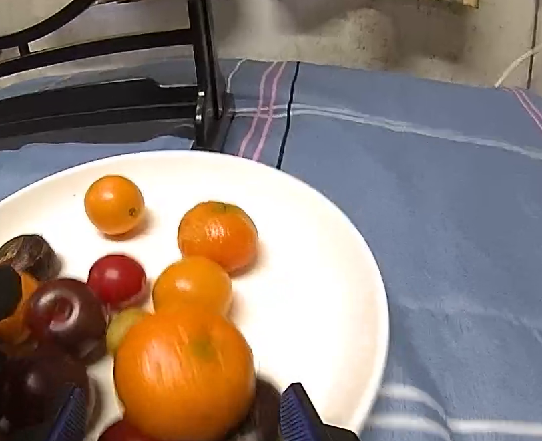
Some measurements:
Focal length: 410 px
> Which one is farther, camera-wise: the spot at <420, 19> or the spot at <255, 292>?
The spot at <420, 19>.
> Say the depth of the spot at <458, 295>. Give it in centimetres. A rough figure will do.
22 centimetres.
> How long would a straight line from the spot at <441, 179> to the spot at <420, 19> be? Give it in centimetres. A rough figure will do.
76 centimetres.
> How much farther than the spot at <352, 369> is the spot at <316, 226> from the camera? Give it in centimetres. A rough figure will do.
7 centimetres.
